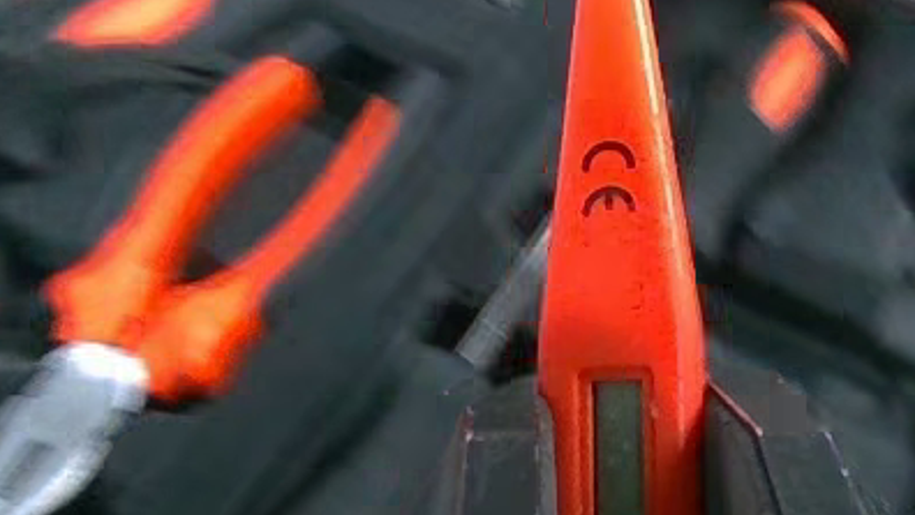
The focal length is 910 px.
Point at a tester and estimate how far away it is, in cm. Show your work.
Position in the image: (615, 266)
Edge pixels: (538, 352), (702, 348)
Apparent size = √((702 − 538)² + (352 − 348)²) = 164 px
Real size ≈ 1.6 cm
Depth = focal length × real size ÷ apparent size = 910 × 1.6 ÷ 164 = 8.9 cm
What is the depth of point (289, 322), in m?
0.19
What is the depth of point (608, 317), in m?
0.09
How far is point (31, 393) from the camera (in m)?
0.18
